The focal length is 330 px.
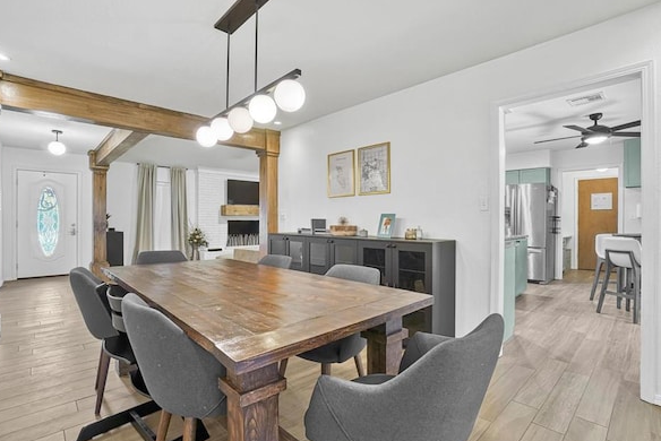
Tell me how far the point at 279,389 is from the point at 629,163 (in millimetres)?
6701

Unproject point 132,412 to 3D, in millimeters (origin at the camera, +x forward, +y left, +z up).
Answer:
(1779, 1095, -1064)

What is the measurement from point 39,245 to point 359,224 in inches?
245

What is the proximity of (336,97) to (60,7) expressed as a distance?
7.84 feet

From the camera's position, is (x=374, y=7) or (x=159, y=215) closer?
(x=374, y=7)

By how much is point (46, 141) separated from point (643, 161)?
752cm

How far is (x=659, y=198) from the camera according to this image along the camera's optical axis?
82.6 inches

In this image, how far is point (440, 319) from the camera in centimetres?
284

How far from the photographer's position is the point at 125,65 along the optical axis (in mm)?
2755

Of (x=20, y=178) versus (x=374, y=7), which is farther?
(x=20, y=178)

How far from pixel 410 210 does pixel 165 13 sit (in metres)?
2.57

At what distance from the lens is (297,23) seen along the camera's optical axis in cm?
226

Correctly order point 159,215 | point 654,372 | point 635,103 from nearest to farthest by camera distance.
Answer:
point 654,372 → point 635,103 → point 159,215

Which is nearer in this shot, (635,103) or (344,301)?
(344,301)

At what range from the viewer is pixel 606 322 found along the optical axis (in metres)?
3.65

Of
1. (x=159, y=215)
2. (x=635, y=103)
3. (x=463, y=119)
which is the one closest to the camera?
(x=463, y=119)

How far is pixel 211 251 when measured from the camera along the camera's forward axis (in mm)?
7617

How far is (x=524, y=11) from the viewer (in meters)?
2.21

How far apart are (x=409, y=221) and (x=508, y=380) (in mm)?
1607

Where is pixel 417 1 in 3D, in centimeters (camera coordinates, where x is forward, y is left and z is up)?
(207, -52, 132)

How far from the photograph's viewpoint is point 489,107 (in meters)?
2.86

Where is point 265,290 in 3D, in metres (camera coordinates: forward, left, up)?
(1.82, 0.36, -0.39)

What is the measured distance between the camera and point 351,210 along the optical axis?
402 centimetres
